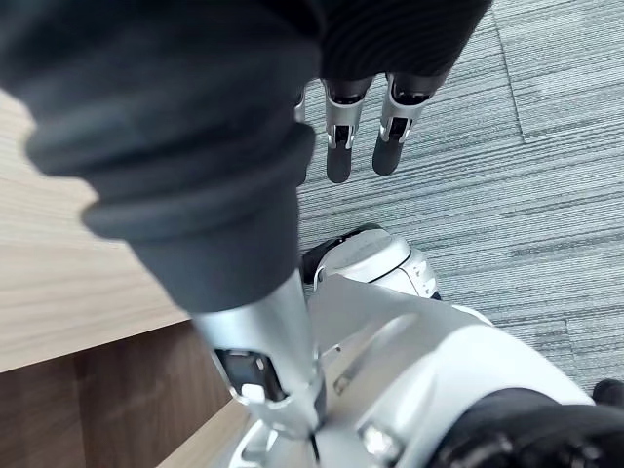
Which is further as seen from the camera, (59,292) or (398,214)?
(398,214)

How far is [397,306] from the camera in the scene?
0.151m

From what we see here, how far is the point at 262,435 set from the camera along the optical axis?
103 mm

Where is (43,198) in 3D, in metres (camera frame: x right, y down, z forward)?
(-0.233, -0.042, 0.269)

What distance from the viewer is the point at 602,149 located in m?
0.495

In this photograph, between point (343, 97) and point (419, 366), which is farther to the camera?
point (343, 97)

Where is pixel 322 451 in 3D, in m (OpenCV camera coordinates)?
(0.007, 0.064, 0.092)

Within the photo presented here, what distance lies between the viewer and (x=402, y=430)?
92 millimetres

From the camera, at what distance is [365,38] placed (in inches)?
2.82

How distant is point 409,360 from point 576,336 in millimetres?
581

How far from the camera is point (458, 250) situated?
538 millimetres

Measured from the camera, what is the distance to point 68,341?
0.870 ft

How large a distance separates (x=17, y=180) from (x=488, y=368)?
0.353 meters

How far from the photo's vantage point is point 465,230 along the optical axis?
0.538m

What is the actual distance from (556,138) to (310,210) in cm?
45.2

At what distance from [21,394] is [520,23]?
3.654 ft

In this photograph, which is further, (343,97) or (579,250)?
(579,250)
